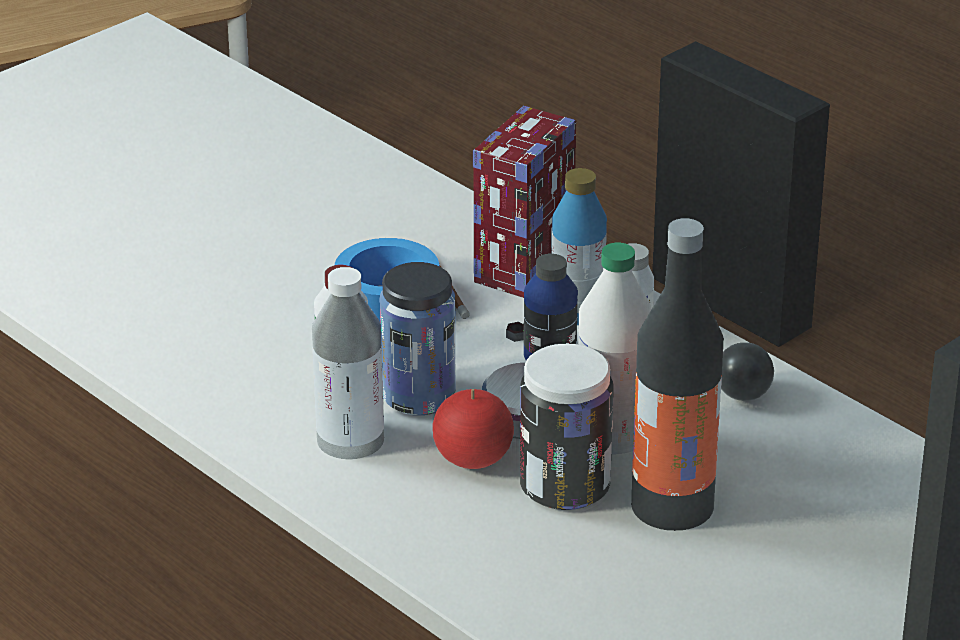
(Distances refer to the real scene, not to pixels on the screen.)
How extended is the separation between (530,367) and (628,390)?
108 millimetres

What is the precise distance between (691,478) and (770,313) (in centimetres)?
163.5

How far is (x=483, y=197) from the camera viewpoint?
2.69 m

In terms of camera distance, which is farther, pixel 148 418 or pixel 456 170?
pixel 456 170

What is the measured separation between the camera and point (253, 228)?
9.345 ft

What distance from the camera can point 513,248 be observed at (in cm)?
270.9

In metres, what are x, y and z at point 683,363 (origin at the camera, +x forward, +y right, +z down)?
(2.318, 0.177, 0.038)

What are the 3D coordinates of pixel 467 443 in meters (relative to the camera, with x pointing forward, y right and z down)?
(2.457, -0.012, 0.114)

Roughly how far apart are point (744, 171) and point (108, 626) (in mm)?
1151

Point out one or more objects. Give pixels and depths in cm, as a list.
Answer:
- ball (746, 371): 255.1 cm

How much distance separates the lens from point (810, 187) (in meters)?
3.90

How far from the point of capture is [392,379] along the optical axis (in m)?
2.55

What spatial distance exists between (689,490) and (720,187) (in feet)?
5.31

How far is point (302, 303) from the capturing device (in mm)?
2730

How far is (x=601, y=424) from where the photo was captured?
240.2cm

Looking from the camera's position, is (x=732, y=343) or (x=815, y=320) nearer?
(x=732, y=343)

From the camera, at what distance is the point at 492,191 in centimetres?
268.5

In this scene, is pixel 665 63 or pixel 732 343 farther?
pixel 665 63
